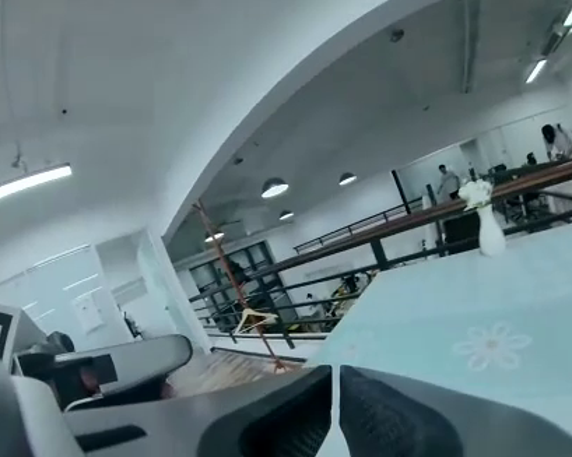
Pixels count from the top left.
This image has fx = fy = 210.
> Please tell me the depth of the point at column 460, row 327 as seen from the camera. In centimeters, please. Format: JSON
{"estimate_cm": 36.3}
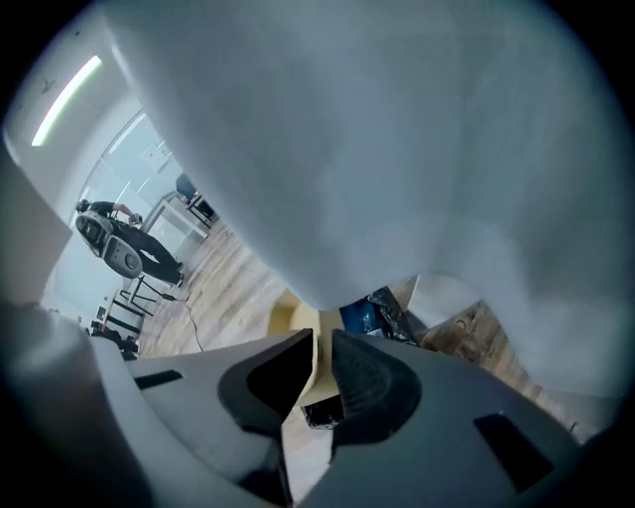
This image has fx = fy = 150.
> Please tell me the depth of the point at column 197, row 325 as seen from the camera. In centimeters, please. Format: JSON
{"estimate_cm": 83.8}
